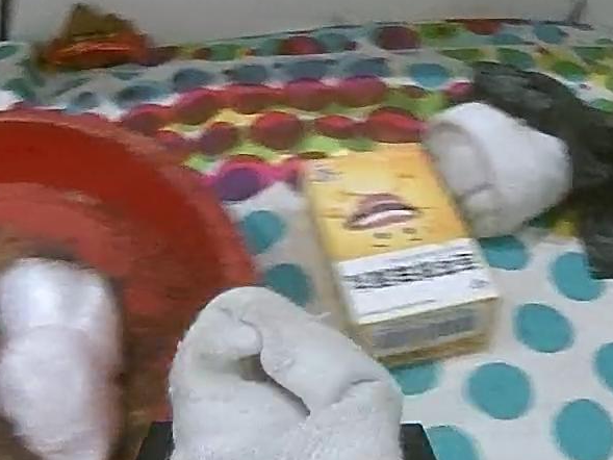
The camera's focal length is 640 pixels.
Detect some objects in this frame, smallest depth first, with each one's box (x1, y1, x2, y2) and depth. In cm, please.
yellow box: [302, 145, 497, 361], 20.9 cm
white cloth: [422, 103, 570, 237], 23.0 cm

